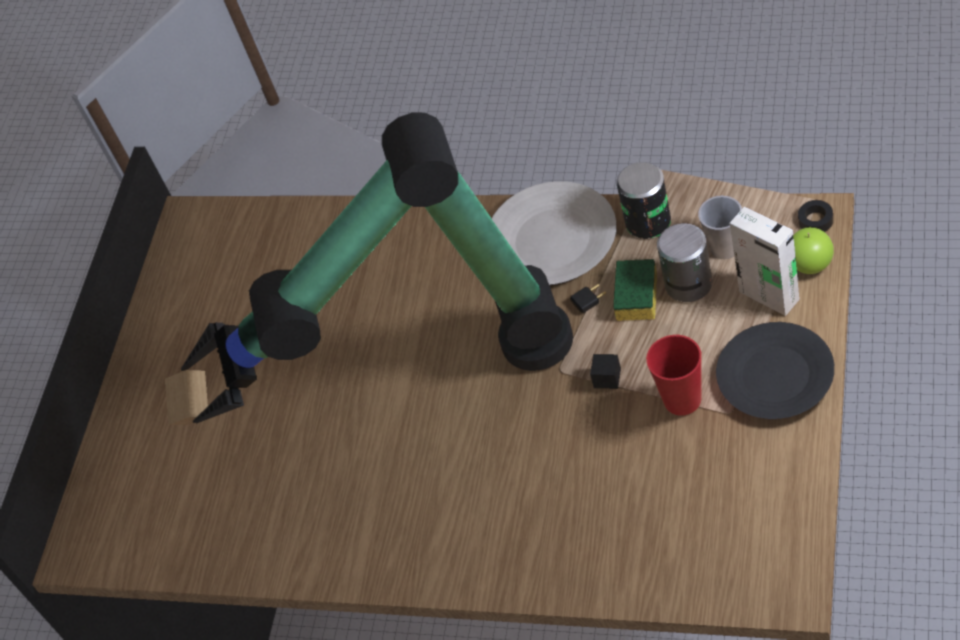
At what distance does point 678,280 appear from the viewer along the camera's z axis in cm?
259.5

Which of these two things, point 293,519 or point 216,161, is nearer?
point 293,519

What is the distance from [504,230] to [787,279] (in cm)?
49.7

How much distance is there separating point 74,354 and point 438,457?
61.2 centimetres

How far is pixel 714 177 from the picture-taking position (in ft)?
13.061

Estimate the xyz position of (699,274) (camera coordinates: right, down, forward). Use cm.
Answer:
(33.3, -6.9, 259.0)

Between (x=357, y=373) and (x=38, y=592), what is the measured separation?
590 mm

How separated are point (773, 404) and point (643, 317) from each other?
0.847 ft

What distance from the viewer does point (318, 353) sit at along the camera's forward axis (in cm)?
273.6

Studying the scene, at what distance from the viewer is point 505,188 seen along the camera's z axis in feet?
13.435

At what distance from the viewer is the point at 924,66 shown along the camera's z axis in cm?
404.9

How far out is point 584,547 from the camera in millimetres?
2429

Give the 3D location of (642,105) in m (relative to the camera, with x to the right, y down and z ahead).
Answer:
(0.396, -0.522, 4.162)

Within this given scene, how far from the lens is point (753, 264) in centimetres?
254.0

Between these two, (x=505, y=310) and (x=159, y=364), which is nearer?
(x=505, y=310)

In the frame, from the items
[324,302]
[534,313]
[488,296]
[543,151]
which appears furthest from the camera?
[543,151]

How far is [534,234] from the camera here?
2.784 m
